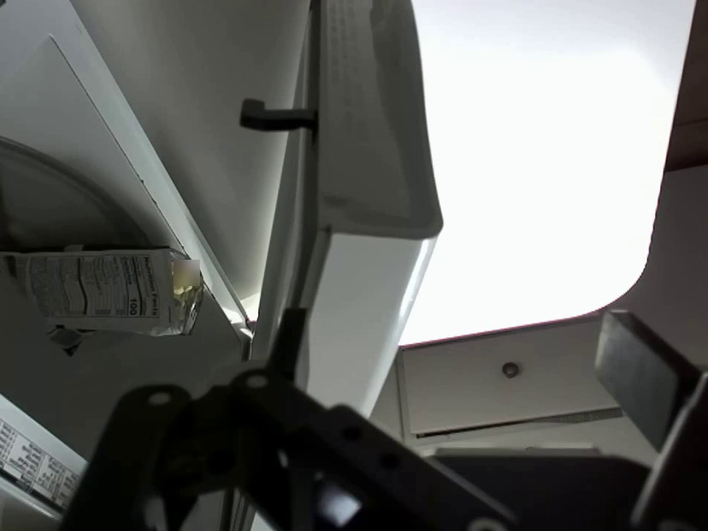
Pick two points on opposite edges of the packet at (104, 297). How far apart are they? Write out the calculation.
Real span ≈ 14.8 cm
Edges: (29, 300), (202, 294)
Apparent span = √((202 − 29)² + (300 − 294)²) = 173 px
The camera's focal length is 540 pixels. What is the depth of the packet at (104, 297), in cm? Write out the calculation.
Distance from the camera = focal length × real span / apparent span = 540 × 14.8 / 173 = 46.2 cm
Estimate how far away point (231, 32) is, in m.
0.405
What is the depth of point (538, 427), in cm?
117.9
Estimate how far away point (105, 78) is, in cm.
40.4
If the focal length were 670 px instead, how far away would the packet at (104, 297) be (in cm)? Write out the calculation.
Distance from the camera = focal length × real span / apparent span = 670 × 14.8 / 173 = 57.3 cm
